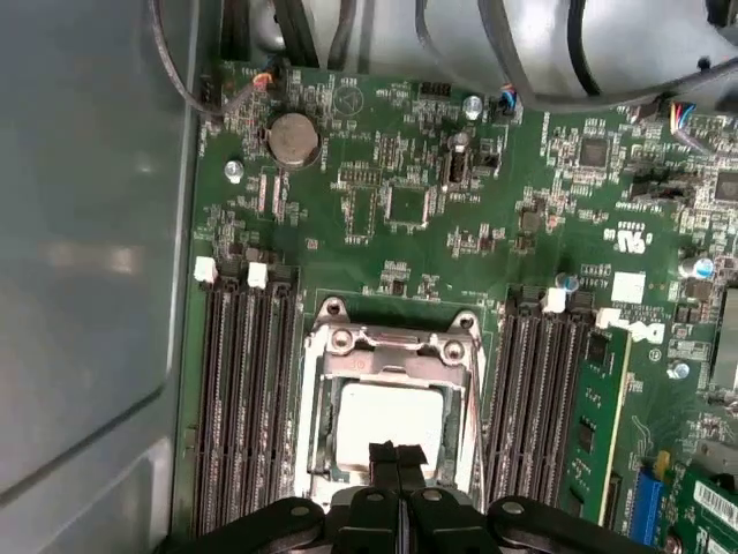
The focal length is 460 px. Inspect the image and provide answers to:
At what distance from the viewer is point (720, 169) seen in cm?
18.6

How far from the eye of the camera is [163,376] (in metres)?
0.184

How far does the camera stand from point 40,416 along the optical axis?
11.4 cm

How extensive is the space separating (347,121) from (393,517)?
14.7 centimetres

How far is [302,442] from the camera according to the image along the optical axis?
0.195 meters

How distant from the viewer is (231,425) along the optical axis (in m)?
0.193

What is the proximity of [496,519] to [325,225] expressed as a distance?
125 mm

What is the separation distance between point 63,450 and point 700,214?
24.3 cm

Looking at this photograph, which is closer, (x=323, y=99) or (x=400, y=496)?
(x=400, y=496)

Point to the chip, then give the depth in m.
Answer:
(386, 417), 0.186 m

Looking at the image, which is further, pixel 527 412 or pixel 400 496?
pixel 527 412

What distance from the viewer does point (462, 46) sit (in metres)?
0.197

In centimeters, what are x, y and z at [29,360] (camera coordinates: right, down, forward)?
(-8.2, 1.9, 10.8)

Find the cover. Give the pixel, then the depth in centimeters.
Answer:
[392, 347], 18.7 centimeters

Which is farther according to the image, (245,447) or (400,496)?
(245,447)

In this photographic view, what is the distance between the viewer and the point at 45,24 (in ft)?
0.334

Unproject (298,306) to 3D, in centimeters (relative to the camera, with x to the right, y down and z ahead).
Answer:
(-3.0, 1.0, 19.1)

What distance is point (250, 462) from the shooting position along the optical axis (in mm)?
195

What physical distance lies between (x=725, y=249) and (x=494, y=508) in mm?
161
